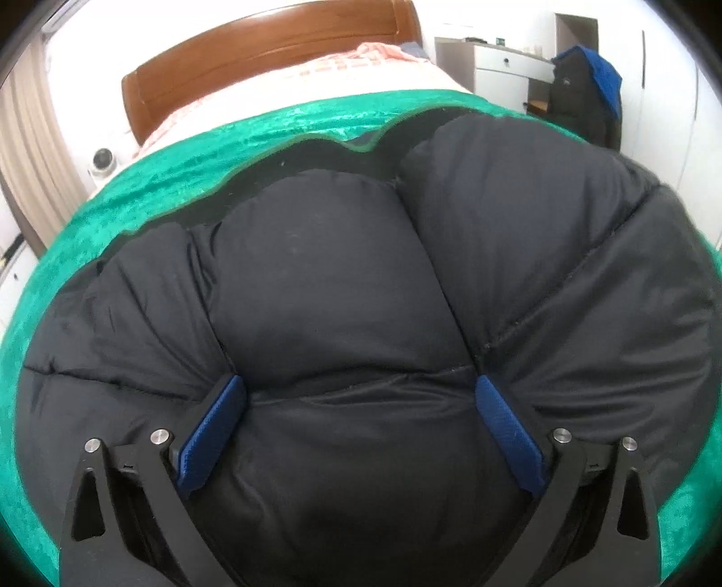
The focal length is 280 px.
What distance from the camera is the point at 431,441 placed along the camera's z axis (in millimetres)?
91

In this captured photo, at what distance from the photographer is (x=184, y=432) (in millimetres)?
65

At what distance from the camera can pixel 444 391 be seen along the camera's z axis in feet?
0.355

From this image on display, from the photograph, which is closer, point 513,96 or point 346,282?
point 346,282

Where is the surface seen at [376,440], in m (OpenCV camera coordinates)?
(0.007, 0.051, 0.093)

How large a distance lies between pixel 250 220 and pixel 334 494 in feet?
0.436

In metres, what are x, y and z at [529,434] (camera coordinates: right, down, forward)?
(0.051, 0.039, 0.064)

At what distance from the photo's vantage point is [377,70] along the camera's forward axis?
1.037 metres

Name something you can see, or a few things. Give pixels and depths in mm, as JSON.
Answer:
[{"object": "jacket", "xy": [361, 294], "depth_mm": 116}]

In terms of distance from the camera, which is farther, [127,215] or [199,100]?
[199,100]

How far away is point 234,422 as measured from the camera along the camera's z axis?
0.307ft

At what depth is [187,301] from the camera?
0.384 ft

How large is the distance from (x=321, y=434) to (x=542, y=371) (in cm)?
9.2

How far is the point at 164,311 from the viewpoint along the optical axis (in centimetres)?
11.3

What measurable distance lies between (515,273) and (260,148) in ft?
1.562

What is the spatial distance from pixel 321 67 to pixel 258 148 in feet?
3.572

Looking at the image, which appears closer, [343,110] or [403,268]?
[403,268]

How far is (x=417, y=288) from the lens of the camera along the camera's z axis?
0.123 metres
